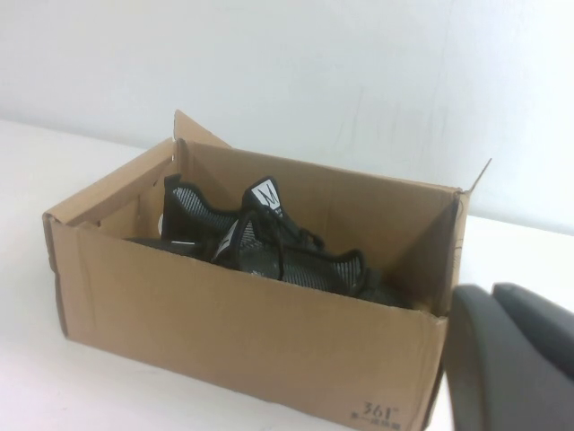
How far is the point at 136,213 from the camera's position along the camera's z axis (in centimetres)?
54.5

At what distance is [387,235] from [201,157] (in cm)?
22.2

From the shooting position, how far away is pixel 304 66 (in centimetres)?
75.7

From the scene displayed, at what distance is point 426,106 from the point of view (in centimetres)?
72.6

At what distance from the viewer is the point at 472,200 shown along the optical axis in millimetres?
767

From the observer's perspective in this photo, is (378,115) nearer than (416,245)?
No

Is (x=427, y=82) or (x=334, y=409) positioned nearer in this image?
(x=334, y=409)

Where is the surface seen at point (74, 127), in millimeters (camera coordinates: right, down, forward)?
(-358, -164, 951)

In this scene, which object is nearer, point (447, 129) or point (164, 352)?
point (164, 352)

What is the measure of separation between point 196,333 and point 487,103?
489 millimetres

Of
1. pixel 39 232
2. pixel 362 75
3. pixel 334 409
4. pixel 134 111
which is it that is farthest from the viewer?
pixel 134 111

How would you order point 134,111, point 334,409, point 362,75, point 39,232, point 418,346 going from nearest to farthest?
point 418,346, point 334,409, point 39,232, point 362,75, point 134,111

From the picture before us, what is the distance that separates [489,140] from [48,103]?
28.36 inches

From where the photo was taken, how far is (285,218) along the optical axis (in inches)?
19.96

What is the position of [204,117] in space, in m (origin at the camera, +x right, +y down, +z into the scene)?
(-0.117, -0.165, 0.852)

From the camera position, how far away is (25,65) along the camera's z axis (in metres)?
0.92

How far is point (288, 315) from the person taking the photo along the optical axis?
0.39 metres

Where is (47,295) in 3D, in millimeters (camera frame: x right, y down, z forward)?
(-229, 73, 537)

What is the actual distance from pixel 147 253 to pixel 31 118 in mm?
689

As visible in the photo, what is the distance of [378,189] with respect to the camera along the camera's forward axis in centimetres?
55.0

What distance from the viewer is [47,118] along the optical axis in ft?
3.16

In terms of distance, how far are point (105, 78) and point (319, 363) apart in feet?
2.17

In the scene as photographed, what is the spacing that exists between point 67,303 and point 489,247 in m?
0.50
